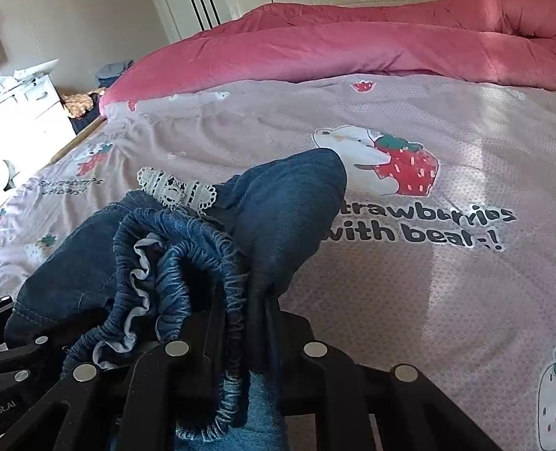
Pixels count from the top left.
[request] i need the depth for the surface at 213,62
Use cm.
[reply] Around 62.5cm.
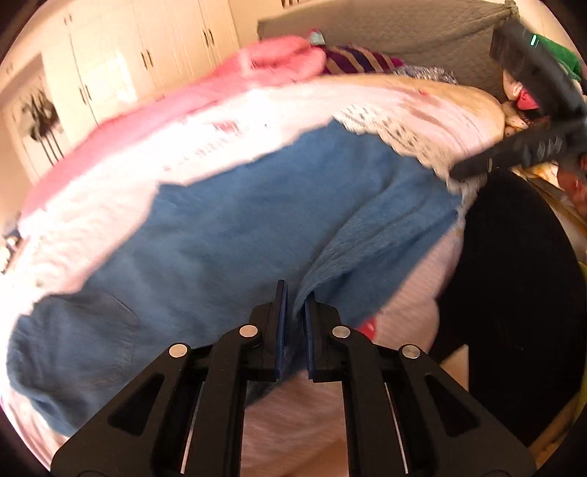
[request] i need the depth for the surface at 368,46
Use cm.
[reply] Around 98.2cm.
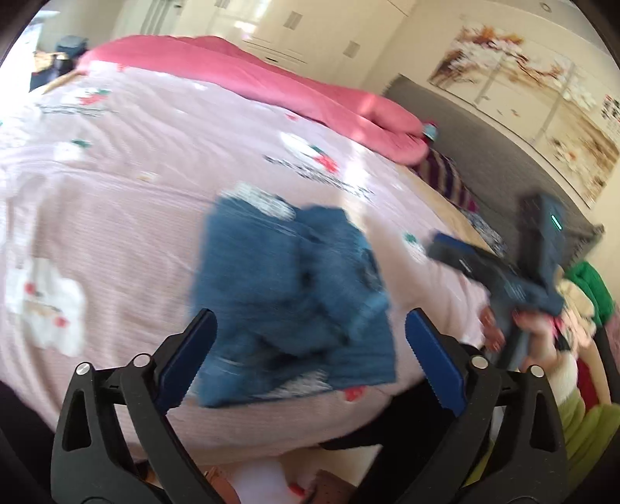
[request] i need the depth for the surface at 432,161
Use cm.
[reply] Around 112.5cm.
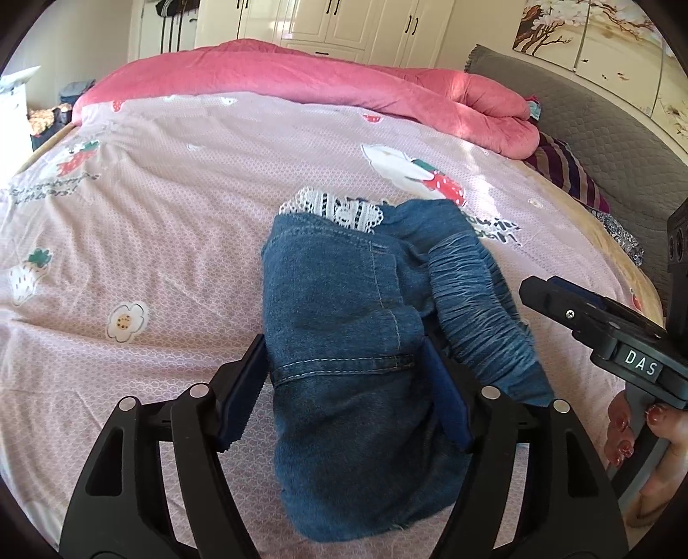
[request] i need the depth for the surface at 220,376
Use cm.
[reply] Around 8.0cm.
